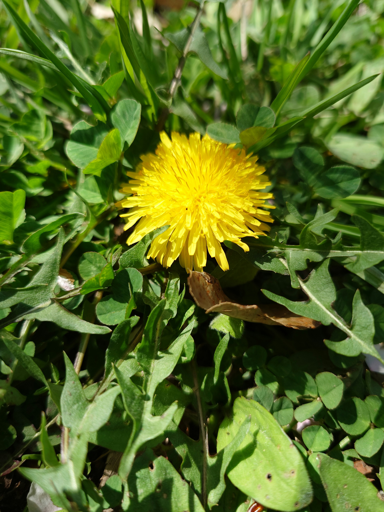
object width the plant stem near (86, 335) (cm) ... 0.2
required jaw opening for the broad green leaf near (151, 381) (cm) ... 1.5
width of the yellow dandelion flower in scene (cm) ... 4.1
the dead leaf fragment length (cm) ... 3.3
